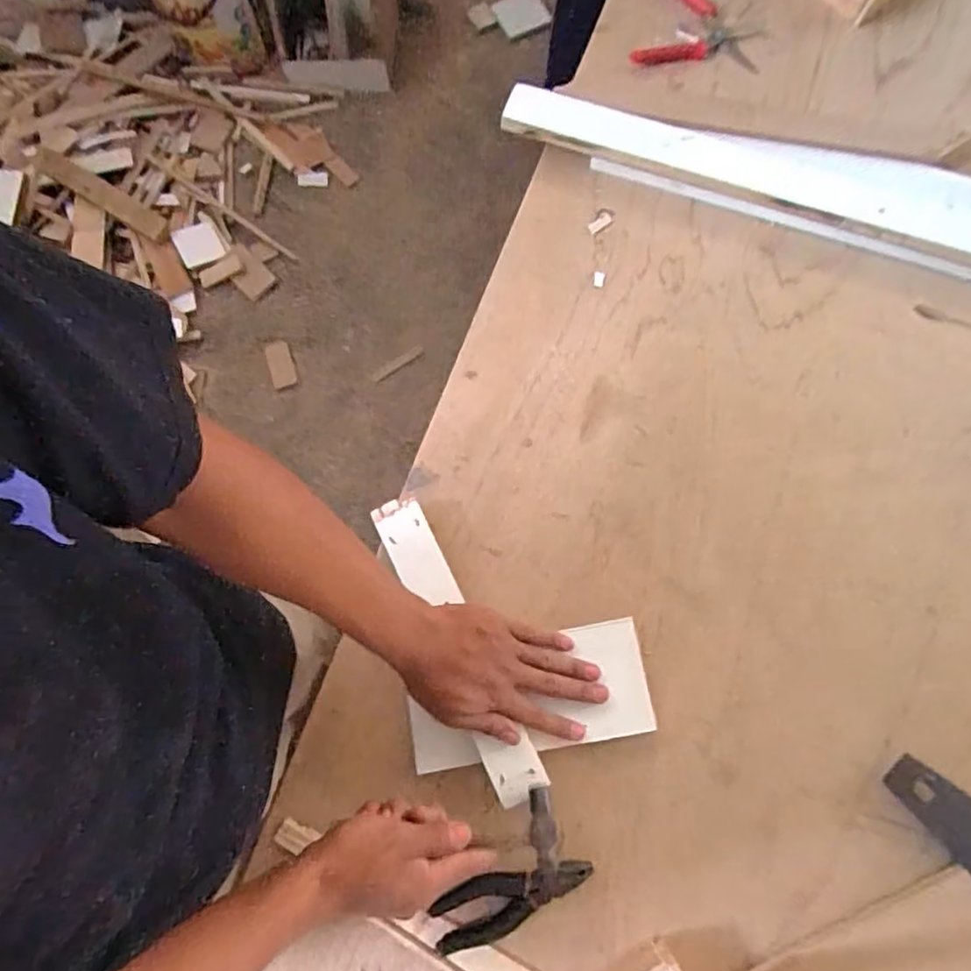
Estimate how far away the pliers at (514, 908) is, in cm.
52.6
